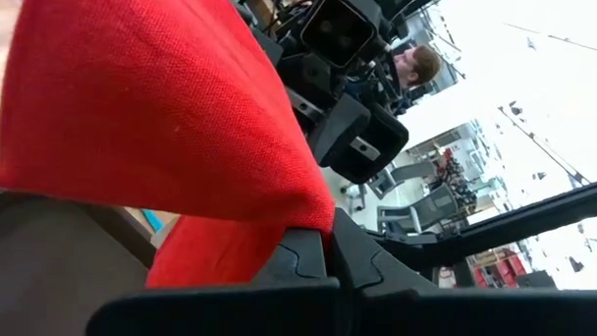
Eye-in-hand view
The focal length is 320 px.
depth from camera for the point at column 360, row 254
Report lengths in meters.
It's 0.072m away.

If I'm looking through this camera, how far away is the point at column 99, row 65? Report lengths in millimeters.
Close to 83mm.

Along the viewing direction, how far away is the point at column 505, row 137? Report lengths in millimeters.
Roughly 4041mm.

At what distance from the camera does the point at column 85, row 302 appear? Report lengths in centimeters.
29.0cm from the camera.

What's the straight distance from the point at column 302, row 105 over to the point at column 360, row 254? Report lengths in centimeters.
About 18.8cm, straight-line.

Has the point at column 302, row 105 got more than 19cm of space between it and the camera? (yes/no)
Yes

